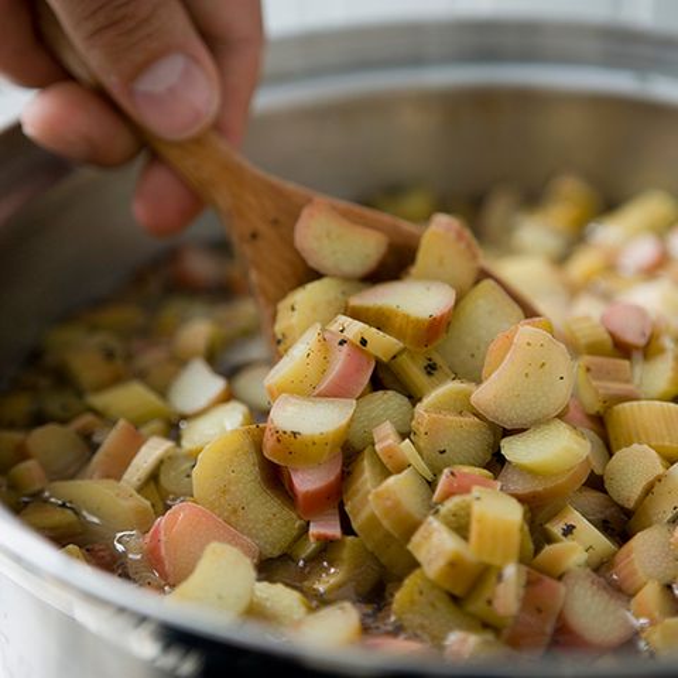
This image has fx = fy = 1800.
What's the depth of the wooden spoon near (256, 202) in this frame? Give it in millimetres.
Looks like 439 mm.
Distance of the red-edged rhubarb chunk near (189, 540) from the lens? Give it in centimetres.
Close to 36.2 cm.
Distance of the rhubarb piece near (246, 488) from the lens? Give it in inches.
Maybe 14.7 in.
